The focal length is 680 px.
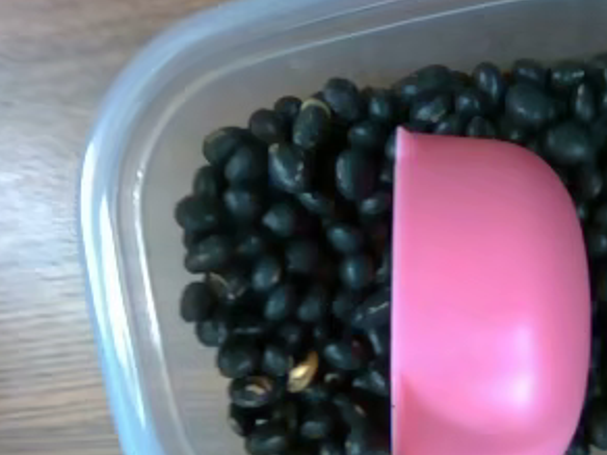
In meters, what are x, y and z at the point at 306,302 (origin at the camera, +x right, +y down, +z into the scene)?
(0.001, 0.018, 0.159)

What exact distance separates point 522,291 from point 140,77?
0.264 feet

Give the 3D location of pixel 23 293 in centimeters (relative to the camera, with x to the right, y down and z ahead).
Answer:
(-8.7, 2.2, 22.9)

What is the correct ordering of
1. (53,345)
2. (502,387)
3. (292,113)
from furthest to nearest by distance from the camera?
(53,345), (292,113), (502,387)

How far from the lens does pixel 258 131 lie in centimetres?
15.7

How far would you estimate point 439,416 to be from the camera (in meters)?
0.11

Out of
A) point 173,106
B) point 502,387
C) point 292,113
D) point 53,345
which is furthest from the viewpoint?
point 53,345

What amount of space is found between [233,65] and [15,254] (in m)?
0.13

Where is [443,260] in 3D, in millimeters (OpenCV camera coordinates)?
(24, 6, 115)

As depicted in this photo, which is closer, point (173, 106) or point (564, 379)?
point (564, 379)

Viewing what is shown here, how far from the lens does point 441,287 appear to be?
0.372ft

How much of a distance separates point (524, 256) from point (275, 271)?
6.2 cm

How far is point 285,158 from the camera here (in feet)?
0.50

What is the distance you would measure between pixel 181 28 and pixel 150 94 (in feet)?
0.04

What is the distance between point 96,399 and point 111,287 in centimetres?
10.0

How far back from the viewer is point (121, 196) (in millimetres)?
140

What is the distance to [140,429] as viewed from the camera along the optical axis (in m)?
0.14

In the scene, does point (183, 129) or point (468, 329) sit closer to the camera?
point (468, 329)

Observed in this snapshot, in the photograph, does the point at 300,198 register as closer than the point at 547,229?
No

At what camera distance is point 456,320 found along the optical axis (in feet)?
0.37

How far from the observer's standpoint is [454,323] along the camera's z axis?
4.40 inches

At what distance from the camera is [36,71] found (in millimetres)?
224
